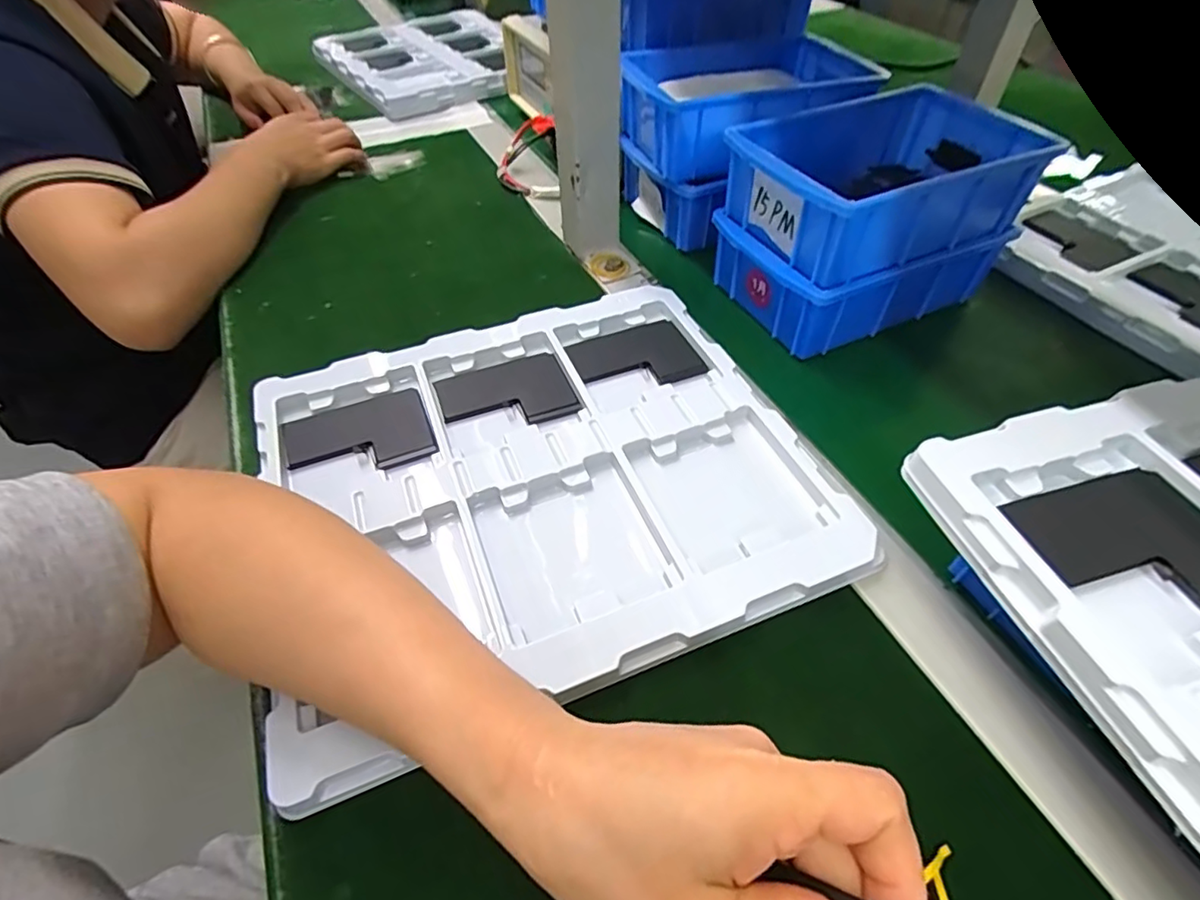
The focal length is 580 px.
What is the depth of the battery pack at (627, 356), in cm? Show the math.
Endpoints: (579, 374), (692, 345)
Real size ≈ 8.7 cm
Size in the image = √((692 - 579)² + (374 - 345)²) = 117 px
Depth = focal length × real size / size in the image = 580 × 8.7 / 117 = 43.1 cm
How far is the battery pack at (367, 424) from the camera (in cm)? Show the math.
Endpoints: (285, 460), (427, 418)
Real size ≈ 9.8 cm
Size in the image = √((427 - 285)² + (460 - 418)²) = 148 px
Depth = focal length × real size / size in the image = 580 × 9.8 / 148 = 38.4 cm
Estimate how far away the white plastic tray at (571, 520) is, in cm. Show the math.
Endpoints: (266, 797), (879, 535)
Real size ≈ 41.2 cm
Size in the image = √((879 - 266)² + (797 - 535)²) = 667 px
Depth = focal length × real size / size in the image = 580 × 41.2 / 667 = 35.8 cm
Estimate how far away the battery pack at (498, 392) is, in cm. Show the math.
Endpoints: (442, 414), (569, 380)
Real size ≈ 9.2 cm
Size in the image = √((569 - 442)² + (414 - 380)²) = 131 px
Depth = focal length × real size / size in the image = 580 × 9.2 / 131 = 40.7 cm
